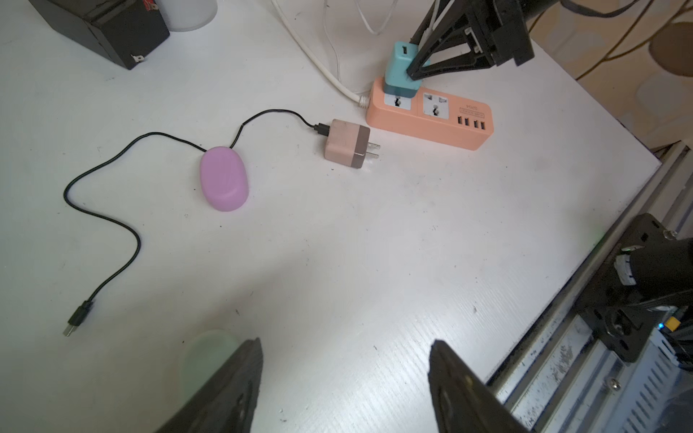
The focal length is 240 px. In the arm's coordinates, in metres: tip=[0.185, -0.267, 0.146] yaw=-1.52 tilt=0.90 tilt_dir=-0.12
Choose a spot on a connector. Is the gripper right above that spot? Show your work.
Connector: at (83, 310)
Spot straight below the gripper: (314, 339)
Gap right in the image ≈ -0.184 m
Gap up in the image ≈ 0.021 m
Image right, in the arm's axes = (cos(yaw), sin(yaw)) = (cos(-1.52), sin(-1.52)) = (0.051, -0.999)
Image up, in the arm's axes = (-sin(yaw), cos(yaw)) = (0.999, 0.051)
Move = gap right * image right + gap up * image up = -0.184 * (0.051, -0.999) + 0.021 * (0.999, 0.051) = (0.012, 0.185) m
Goal = tip + move = (0.185, -0.267) + (0.012, 0.185) = (0.197, -0.082) m
Length of the move = sqrt(0.012^2 + 0.185^2) = 0.185 m
Lined up (within 0.02 m)? 0.185 >= 0.02, so no
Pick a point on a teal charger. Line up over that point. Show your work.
Teal charger: at (400, 86)
Spot straight below the gripper: (314, 339)
Gap right in the image ≈ 0.084 m
Gap up in the image ≈ 0.248 m
Image right, in the arm's axes = (cos(yaw), sin(yaw)) = (cos(-1.52), sin(-1.52)) = (0.051, -0.999)
Image up, in the arm's axes = (-sin(yaw), cos(yaw)) = (0.999, 0.051)
Move = gap right * image right + gap up * image up = 0.084 * (0.051, -0.999) + 0.248 * (0.999, 0.051) = (0.252, -0.071) m
Goal = tip + move = (0.185, -0.267) + (0.252, -0.071) = (0.437, -0.338) m
Length of the move = sqrt(0.252^2 + (-0.071)^2) = 0.262 m
Lined up to begin with (within 0.02 m)? 0.262 >= 0.02, so no
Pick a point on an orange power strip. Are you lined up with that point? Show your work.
Orange power strip: at (436, 116)
Spot straight below the gripper: (314, 339)
Gap right in the image ≈ 0.133 m
Gap up in the image ≈ 0.226 m
Image right, in the arm's axes = (cos(yaw), sin(yaw)) = (cos(-1.52), sin(-1.52)) = (0.051, -0.999)
Image up, in the arm's axes = (-sin(yaw), cos(yaw)) = (0.999, 0.051)
Move = gap right * image right + gap up * image up = 0.133 * (0.051, -0.999) + 0.226 * (0.999, 0.051) = (0.233, -0.121) m
Goal = tip + move = (0.185, -0.267) + (0.233, -0.121) = (0.418, -0.388) m
Length of the move = sqrt(0.233^2 + (-0.121)^2) = 0.263 m
Lined up (within 0.02 m)? 0.263 >= 0.02, so no
